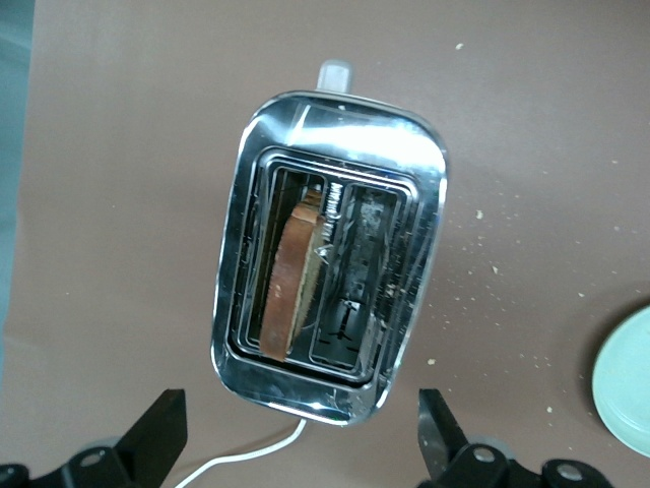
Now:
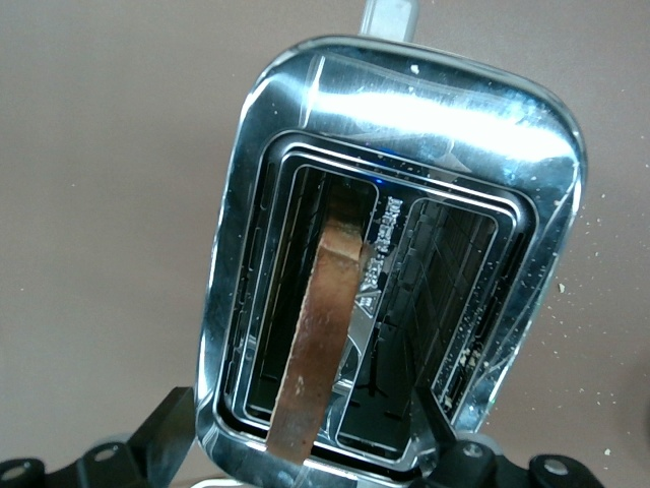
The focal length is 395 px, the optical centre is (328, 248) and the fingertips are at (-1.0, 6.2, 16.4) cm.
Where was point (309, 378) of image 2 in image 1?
[283, 286]
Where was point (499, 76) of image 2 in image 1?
[390, 109]
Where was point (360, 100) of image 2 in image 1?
[312, 126]
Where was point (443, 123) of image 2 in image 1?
[361, 137]
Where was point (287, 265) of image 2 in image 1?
[275, 240]
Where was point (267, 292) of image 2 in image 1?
[260, 252]
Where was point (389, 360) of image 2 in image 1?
[355, 322]
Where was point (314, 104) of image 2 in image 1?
[286, 129]
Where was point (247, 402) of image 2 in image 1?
[248, 335]
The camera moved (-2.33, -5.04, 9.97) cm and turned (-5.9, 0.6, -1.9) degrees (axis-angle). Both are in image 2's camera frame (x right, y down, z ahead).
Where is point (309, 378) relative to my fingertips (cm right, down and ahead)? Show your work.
Same point in image 1: (283, 286)
Lens distortion: small
Corrected for the turn = (283, 286) rotated by (5.9, -0.6, 1.9) degrees = (278, 244)
Disparity in y = 244 − 378 = -134 px
Pixels from centre = 244 − 248 = -4 px
Depth = (focal length × move down − pixels from centre × move ahead) ÷ disparity = (395 × (-5.04) − (-4) × 9.97) ÷ (-134) = (-1990.8 − (-39.88)) ÷ (-134) = -1950.92 ÷ (-134) = 14.6 cm
Right of the camera = (x − centre x) × depth ÷ focal length = (309 − 328) × 14.6 ÷ 395 = -0.7 cm
Down from the camera = (y − centre y) × depth ÷ focal length = (378 − 248) × 14.6 ÷ 395 = 4.8 cm
From the fingertips = (right, down, depth) − fingertips = (-0.7, 4.8, 14.6) − (-1.0, 6.2, 16.4) = (0.3, -1.4, -1.8) cm
Between the fingers? maybe
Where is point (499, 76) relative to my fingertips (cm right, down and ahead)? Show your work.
Same point in image 1: (390, 109)
Lens distortion: small
Corrected for the turn = (390, 109) rotated by (5.9, -0.6, 1.9) degrees = (394, 64)
Disparity in x = 394 − 499 = -105 px
Pixels from centre = 394 − 328 = 66 px
Depth = (focal length × move right − pixels from centre × move ahead) ÷ disparity = (395 × (-2.33) − 66 × 9.97) ÷ (-105) = (-920.35 − 658.02) ÷ (-105) = -1578.37 ÷ (-105) = 15.0 cm
Right of the camera = (x − centre x) × depth ÷ focal length = (499 − 328) × 15.0 ÷ 395 = 6.5 cm
Down from the camera = (y − centre y) × depth ÷ focal length = (76 − 248) × 15.0 ÷ 395 = -6.5 cm
From the fingertips = (right, down, depth) − fingertips = (6.5, -6.5, 15.0) − (-1.0, 6.2, 16.4) = (7.5, -12.7, -1.4) cm
Between the fingers? no
